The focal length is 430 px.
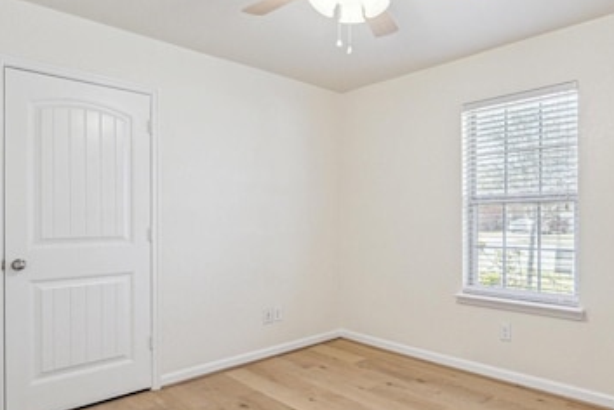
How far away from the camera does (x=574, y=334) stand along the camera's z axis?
254cm

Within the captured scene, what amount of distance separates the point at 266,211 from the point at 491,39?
7.53 feet

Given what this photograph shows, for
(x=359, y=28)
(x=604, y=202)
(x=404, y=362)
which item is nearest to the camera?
(x=604, y=202)

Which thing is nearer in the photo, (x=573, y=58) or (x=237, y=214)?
(x=573, y=58)

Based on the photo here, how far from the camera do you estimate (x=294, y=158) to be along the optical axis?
4.12 metres

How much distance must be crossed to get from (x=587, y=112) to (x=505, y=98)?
60cm

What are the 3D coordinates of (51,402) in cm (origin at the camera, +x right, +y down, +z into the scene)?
(-150, 121, 293)

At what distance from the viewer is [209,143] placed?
362 cm

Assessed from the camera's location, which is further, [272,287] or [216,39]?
[272,287]

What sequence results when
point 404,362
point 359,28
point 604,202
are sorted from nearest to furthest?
point 604,202 → point 359,28 → point 404,362

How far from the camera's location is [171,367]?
337 cm

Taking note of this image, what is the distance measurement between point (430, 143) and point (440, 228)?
0.73 m

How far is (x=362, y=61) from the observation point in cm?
349

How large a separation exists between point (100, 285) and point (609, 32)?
3684 millimetres

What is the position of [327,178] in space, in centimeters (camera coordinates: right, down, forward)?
(26, -26, 437)

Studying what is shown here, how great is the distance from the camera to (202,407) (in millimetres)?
2910

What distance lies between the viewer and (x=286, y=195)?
4.05 meters

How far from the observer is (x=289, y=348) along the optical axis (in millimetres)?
3971

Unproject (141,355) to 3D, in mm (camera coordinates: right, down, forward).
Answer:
(-1108, 1066, 3267)

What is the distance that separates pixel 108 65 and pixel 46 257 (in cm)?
131

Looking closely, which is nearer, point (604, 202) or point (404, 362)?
point (604, 202)

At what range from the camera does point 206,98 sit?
3612mm

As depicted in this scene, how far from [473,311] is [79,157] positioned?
295cm
